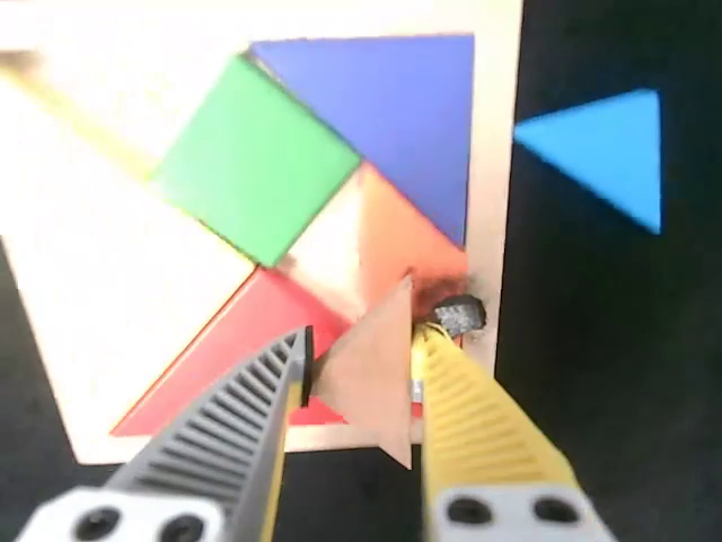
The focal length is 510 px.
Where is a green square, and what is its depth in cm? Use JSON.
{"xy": [254, 157], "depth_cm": 11.9}
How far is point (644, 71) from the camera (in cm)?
11.7
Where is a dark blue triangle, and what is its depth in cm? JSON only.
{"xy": [395, 119], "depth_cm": 11.2}
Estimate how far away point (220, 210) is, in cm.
12.3
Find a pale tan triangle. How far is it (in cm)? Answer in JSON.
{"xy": [372, 372], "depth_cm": 10.8}
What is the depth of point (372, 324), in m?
0.111
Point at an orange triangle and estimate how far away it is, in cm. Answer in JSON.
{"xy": [399, 243], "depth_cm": 12.6}
